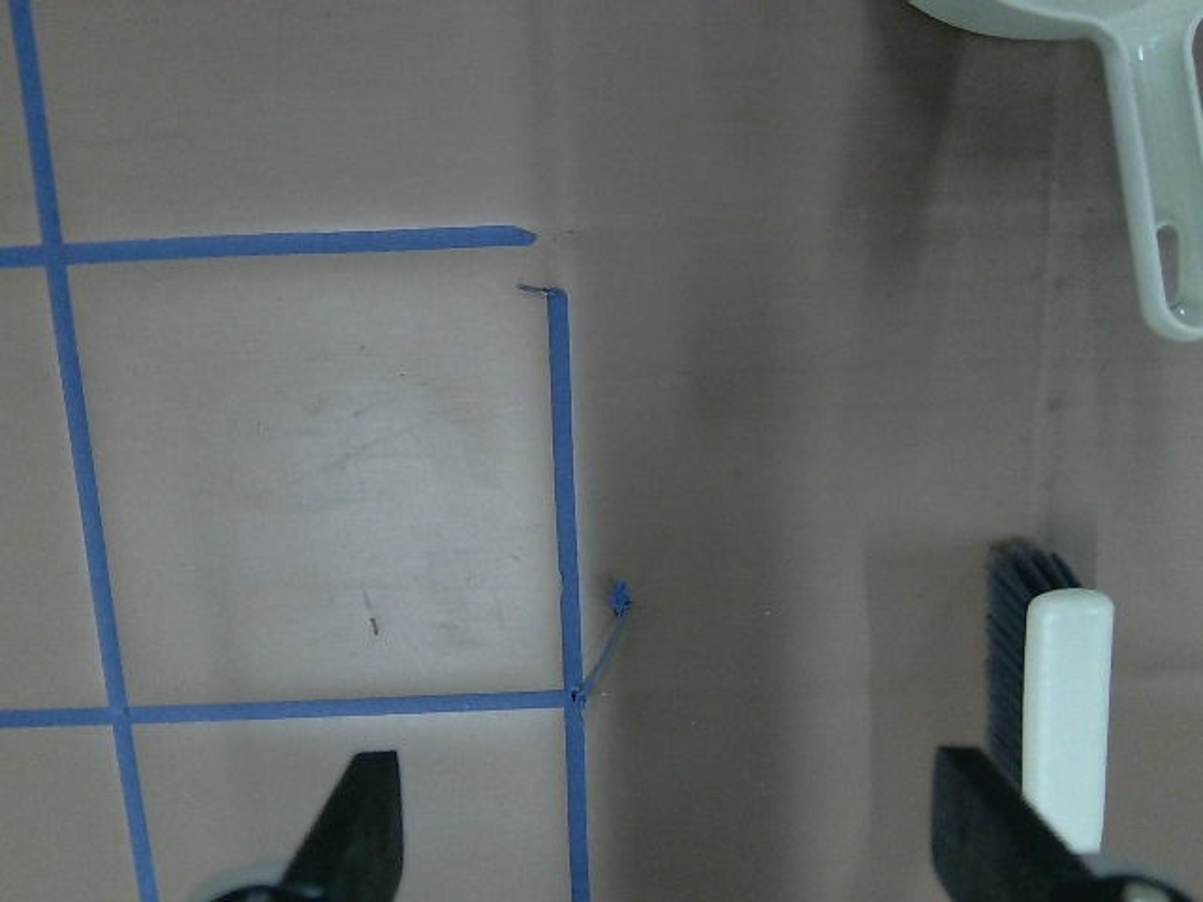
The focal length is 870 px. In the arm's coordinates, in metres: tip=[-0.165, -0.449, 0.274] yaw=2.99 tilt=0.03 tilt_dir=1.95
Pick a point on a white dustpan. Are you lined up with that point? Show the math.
White dustpan: at (1141, 36)
Where the gripper would land: (626, 490)
Gap right in the picture ~ 0.208 m
Gap up in the picture ~ 0.193 m
Picture right, in the arm's axes = (cos(yaw), sin(yaw)) = (cos(2.99), sin(2.99)) = (-0.989, 0.151)
Picture up, in the arm's axes = (-sin(yaw), cos(yaw)) = (-0.151, -0.989)
Move = gap right * picture right + gap up * picture up = 0.208 * (-0.989, 0.151) + 0.193 * (-0.151, -0.989) = (-0.235, -0.159) m
New position = tip + move = (-0.165, -0.449) + (-0.235, -0.159) = (-0.400, -0.608) m
Distance to move = sqrt((-0.235)**2 + (-0.159)**2) = 0.284 m
Lined up (within 0.02 m)? 0.284 >= 0.02, so no
